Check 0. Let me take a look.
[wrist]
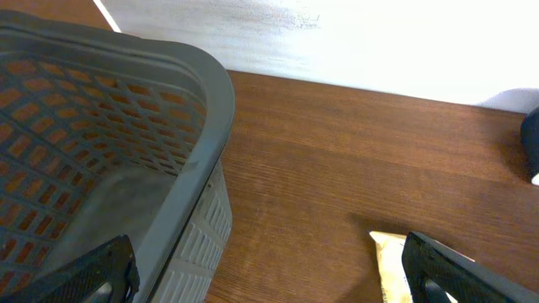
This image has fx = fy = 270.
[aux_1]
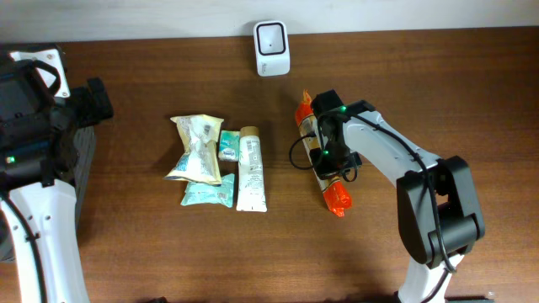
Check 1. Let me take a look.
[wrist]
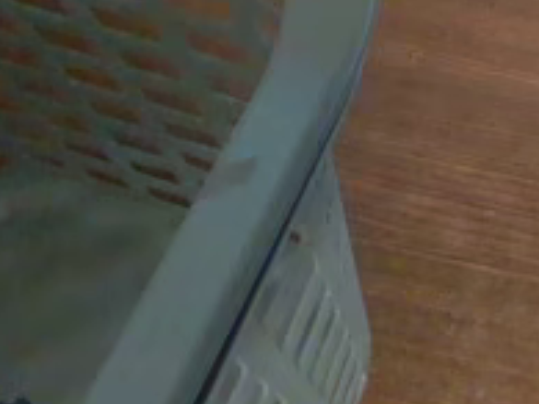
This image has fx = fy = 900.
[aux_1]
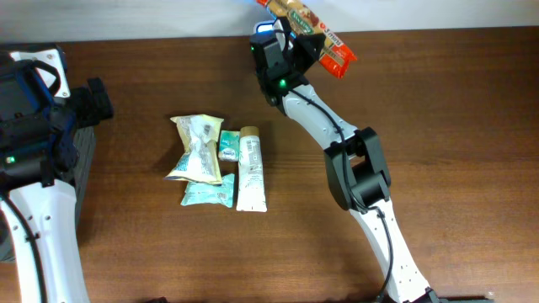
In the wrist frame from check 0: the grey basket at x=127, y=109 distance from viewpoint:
29.3 cm
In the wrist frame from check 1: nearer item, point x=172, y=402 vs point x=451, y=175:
Point x=172, y=402
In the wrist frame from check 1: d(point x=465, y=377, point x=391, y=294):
5.6 cm
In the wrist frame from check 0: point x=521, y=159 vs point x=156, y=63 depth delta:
23.5 cm
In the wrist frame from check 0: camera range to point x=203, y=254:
29.0 cm
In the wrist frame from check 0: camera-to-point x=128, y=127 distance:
32.7 cm
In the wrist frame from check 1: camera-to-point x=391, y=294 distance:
44.7 cm
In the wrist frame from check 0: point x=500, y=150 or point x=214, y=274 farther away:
Point x=500, y=150
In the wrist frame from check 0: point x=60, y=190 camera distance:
37.0 cm
